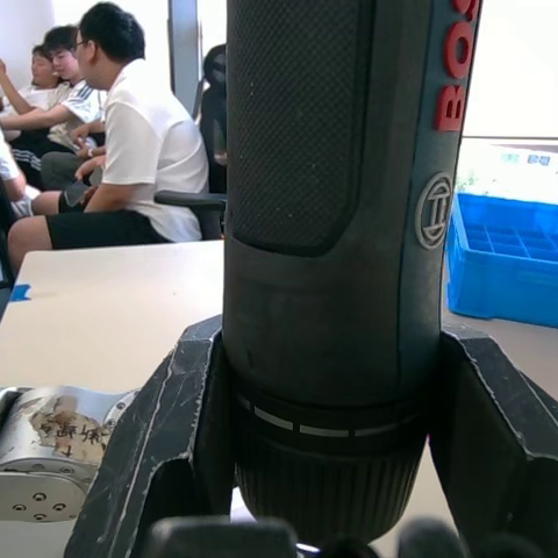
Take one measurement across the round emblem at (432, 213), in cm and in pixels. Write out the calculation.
Actual size: about 1.1 cm
Opposite edges: (428, 249), (437, 173)
Size in pixels = sqrt((437 - 428)^2 + (249 - 173)^2) = 77 px
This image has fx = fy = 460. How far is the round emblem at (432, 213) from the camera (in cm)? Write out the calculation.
Depth = focal length * actual size / size in pixels = 460 * 1.1 / 77 = 6.6 cm
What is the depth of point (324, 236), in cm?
6.2
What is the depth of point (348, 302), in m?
0.064
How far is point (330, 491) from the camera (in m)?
0.076
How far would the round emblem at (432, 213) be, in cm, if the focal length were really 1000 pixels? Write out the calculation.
Depth = focal length * actual size / size in pixels = 1000 * 1.1 / 77 = 14.3 cm
